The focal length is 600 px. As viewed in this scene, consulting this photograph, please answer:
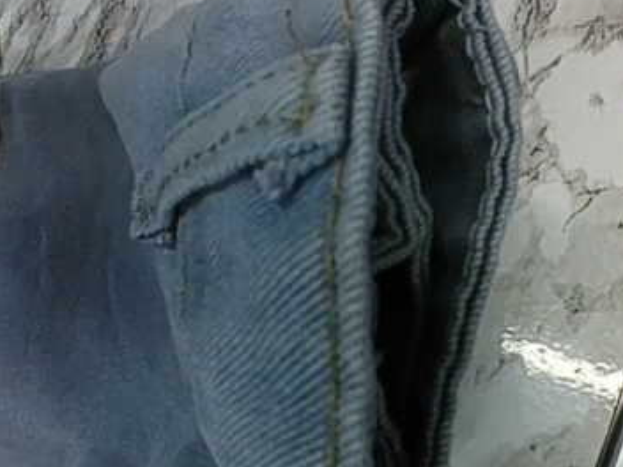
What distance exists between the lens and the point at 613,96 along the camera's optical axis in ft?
0.633

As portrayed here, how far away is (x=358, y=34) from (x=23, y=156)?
0.737 ft

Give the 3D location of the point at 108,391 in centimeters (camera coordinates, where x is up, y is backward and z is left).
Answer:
(-6.2, -22.8, 8.4)

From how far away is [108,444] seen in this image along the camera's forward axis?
0.221 meters

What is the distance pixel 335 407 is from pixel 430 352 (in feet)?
0.093

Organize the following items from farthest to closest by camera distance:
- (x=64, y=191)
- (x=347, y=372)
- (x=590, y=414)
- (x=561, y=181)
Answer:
(x=64, y=191) > (x=561, y=181) > (x=590, y=414) > (x=347, y=372)

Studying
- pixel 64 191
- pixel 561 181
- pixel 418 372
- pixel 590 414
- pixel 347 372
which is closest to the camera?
pixel 347 372

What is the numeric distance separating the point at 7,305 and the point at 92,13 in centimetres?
15.0

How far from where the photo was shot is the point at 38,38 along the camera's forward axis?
0.294 metres

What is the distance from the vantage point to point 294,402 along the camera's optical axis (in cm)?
7.2

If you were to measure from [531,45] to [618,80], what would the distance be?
0.035 meters

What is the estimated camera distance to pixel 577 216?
187mm

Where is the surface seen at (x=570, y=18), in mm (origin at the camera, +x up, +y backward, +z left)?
(85, -205, -96)

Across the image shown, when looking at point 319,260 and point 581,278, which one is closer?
point 319,260

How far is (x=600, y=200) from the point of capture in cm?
18.6

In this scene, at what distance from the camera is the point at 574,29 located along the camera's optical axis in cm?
20.4

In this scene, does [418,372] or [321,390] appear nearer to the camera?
[321,390]

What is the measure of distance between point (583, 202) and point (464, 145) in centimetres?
11.1

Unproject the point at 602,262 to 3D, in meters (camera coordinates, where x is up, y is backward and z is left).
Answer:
(-0.008, -0.181, -0.096)

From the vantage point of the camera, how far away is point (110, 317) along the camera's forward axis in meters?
0.236

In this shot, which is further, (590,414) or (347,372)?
(590,414)

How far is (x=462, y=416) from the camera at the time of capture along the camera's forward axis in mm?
183

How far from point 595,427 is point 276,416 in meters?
0.140
